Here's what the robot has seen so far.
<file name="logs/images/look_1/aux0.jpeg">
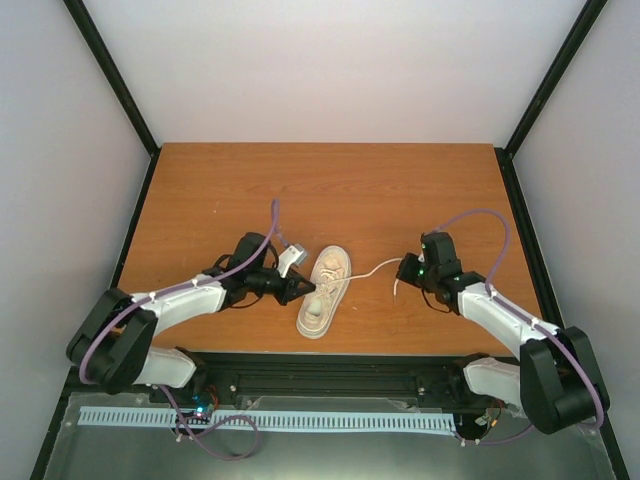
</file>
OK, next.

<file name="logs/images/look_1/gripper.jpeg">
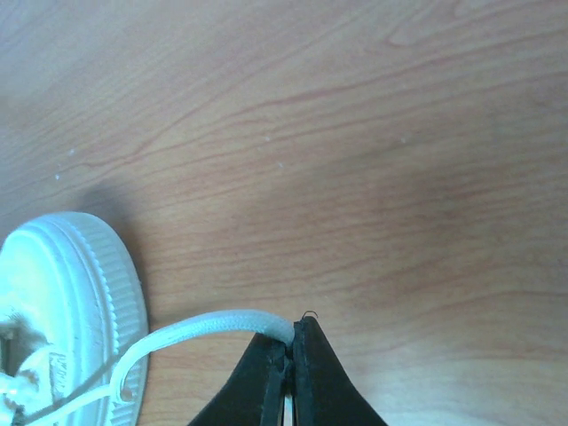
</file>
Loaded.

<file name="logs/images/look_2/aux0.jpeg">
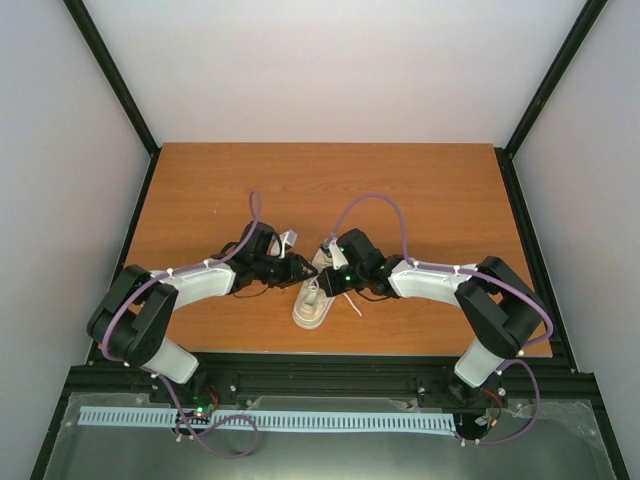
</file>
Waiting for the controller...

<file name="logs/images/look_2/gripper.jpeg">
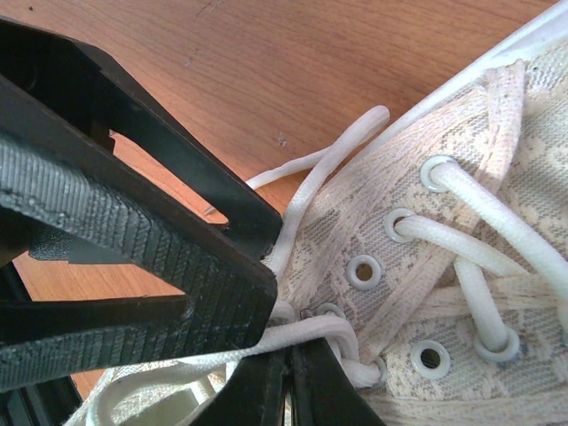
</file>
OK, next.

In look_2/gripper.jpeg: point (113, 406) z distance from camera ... 92 mm.
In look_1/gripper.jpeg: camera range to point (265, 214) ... 175 mm.
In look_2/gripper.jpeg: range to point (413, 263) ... 84 mm.
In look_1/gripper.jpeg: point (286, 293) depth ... 165 mm.
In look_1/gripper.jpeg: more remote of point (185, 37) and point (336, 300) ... Point (185, 37).
